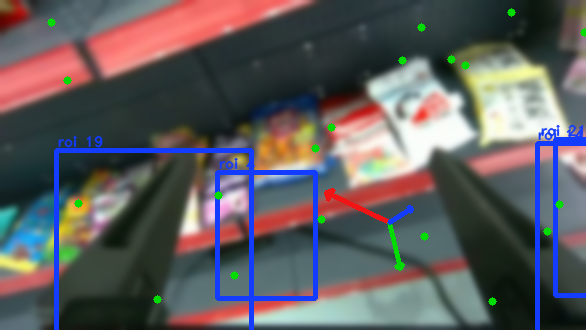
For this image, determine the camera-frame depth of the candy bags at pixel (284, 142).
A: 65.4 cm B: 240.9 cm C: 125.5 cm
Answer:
A
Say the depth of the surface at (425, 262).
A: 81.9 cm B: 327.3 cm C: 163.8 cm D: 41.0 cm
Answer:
A
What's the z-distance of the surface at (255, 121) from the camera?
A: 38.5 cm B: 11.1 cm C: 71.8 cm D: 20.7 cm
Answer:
C
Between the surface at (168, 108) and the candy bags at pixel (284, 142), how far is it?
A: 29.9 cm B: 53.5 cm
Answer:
A
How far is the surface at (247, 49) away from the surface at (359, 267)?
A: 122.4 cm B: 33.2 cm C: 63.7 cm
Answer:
C
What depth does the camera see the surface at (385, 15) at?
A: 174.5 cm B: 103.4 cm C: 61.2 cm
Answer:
C
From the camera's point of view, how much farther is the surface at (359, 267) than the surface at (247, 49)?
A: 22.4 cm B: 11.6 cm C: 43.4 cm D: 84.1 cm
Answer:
A
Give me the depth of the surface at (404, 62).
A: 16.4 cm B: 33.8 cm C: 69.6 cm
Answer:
C
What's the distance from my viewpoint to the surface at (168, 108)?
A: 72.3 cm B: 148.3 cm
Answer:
A
